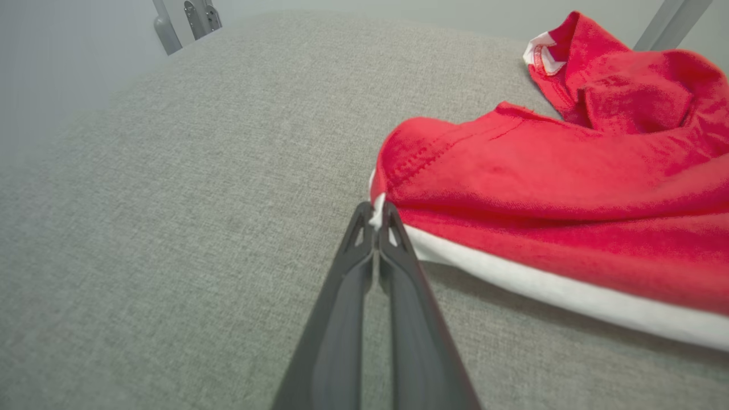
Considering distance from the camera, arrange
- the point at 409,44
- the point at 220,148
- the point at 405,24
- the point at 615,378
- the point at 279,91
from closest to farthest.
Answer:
the point at 615,378, the point at 220,148, the point at 279,91, the point at 409,44, the point at 405,24

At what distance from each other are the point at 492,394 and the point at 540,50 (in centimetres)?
25.9

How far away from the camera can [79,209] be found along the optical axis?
13.9cm

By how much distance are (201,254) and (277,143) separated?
76mm

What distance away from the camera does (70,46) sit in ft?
1.510

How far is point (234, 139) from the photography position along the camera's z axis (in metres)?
0.171

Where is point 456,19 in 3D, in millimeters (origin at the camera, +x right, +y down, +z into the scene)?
(189, -361, 565)

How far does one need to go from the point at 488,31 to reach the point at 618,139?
51.3 centimetres

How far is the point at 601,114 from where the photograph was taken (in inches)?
6.98

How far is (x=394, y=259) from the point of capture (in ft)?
0.252

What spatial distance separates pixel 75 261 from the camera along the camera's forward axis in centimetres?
12.1

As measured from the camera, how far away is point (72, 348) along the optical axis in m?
0.101

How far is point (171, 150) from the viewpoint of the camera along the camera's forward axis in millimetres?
165

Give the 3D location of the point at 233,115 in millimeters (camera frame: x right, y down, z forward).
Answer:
(-88, -53, 186)

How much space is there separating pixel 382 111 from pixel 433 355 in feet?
0.526

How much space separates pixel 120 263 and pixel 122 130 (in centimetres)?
10.6

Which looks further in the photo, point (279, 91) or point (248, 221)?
point (279, 91)

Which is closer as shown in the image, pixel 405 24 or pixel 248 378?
pixel 248 378

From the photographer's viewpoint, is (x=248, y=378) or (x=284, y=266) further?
(x=284, y=266)

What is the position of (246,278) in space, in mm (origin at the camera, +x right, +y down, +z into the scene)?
(-50, 36, 118)

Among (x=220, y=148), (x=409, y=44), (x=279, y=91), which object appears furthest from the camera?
(x=409, y=44)

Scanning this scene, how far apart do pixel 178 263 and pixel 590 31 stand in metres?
0.312

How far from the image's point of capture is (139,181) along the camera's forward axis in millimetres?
150
